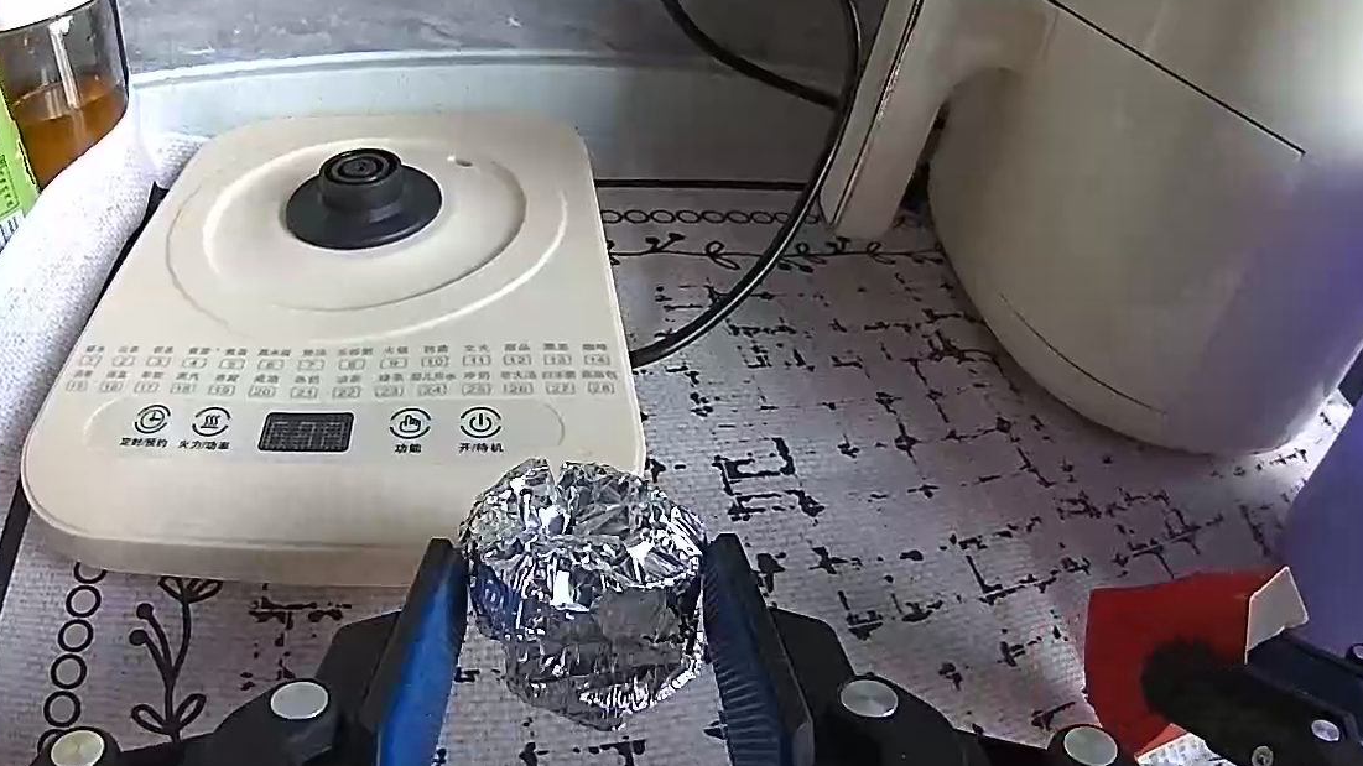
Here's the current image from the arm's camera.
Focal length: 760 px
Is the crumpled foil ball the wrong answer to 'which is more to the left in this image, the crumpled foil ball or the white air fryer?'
no

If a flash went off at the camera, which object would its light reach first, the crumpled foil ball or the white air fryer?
the crumpled foil ball

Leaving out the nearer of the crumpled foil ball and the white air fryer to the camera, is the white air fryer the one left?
yes

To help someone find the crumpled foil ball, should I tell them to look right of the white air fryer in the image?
no

